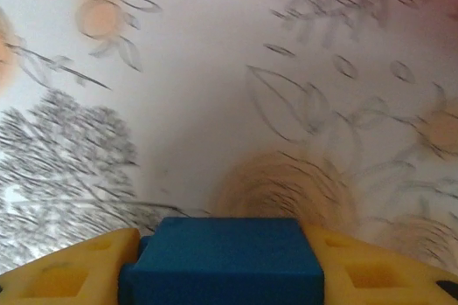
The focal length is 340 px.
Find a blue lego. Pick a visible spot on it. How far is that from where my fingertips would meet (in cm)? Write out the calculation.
Where the fingertips would meet: at (217, 245), depth ≈ 9.3 cm
Blue lego: at (205, 271), depth ≈ 6.7 cm
Forward = object depth - fingertip depth = 6.7 - 9.3 = -2.6 cm
Right of the fingertips ≈ -0.3 cm
Down from the fingertips ≈ -0.5 cm
Distance = sqrt(forward^2 + right^2 + down^2) = sqrt((-2.6)^2 + (-0.3)^2 + (-0.5)^2) = 2.7 cm
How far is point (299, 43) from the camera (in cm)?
9.6
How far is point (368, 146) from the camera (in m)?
0.096
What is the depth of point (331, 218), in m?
0.097
